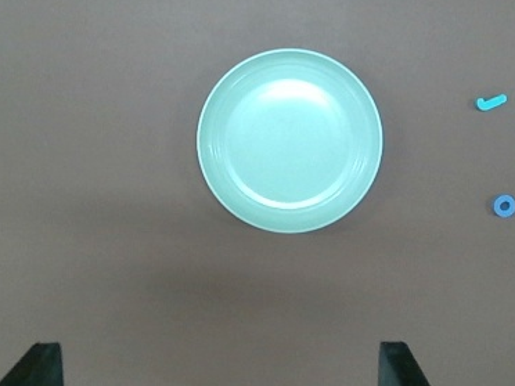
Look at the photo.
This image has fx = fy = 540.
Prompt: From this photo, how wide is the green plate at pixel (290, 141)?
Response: Measured across, the green plate at pixel (290, 141) comes to 198 millimeters.

